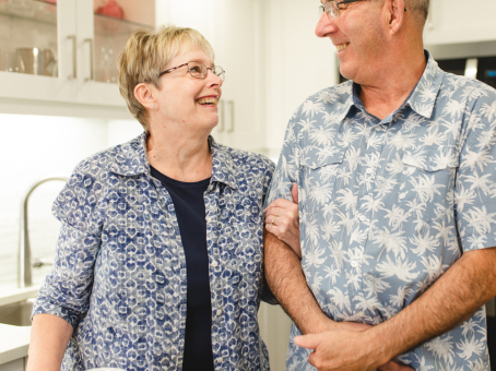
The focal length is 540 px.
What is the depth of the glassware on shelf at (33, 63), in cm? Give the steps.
Endpoints: (16, 58), (56, 62)
True span ≈ 12.7 cm
Span in the image = √((56 − 16)² + (62 − 58)²) = 40 px
Depth = focal length × true span ÷ span in the image = 540 × 12.7 ÷ 40 = 171.4 cm
